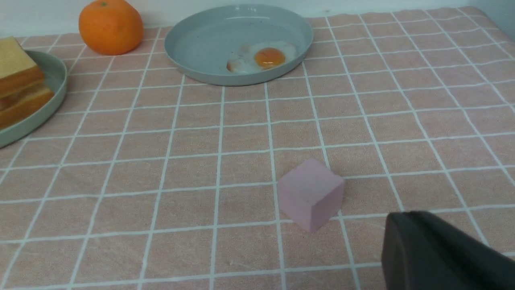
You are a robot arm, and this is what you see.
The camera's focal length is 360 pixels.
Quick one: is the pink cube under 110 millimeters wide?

Yes.

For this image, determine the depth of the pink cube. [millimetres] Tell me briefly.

The camera is 254 millimeters from the pink cube.

